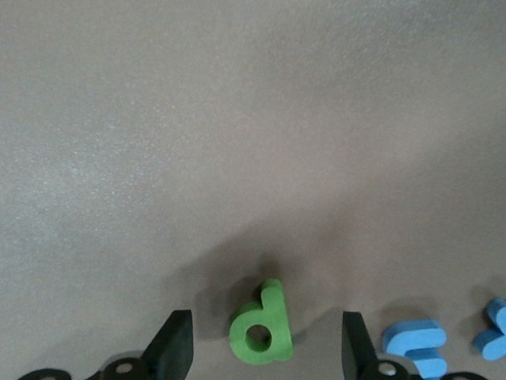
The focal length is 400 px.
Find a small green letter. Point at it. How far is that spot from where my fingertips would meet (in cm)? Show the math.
Where the fingertips would meet: pixel (265, 344), depth ≈ 16.4 cm
Small green letter: pixel (268, 313), depth ≈ 15.4 cm
Forward = object depth − fingertip depth = 15.4 − 16.4 = -1.0 cm
Right of the fingertips ≈ 0.2 cm
Down from the fingertips ≈ -1.6 cm
Total distance = √(forward² + right² + down²) = √((-1.0)² + 0.2² + (-1.6)²) = 1.9 cm
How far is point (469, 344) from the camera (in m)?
0.17
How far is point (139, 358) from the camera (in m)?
0.12
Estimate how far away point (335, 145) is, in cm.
14.9
